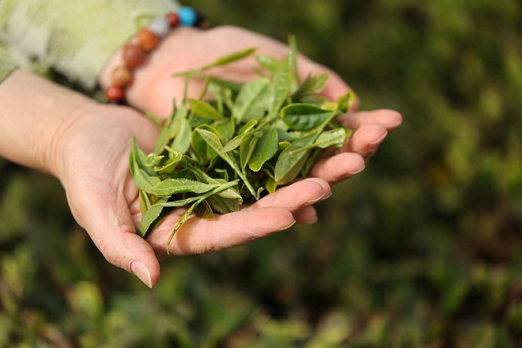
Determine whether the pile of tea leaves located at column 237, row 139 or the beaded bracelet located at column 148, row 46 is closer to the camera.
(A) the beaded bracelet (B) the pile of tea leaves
(B) the pile of tea leaves
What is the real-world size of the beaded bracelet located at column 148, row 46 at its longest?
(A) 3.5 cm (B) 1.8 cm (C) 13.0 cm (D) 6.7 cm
(D) 6.7 cm
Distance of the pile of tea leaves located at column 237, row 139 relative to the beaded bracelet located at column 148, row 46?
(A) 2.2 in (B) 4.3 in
(B) 4.3 in
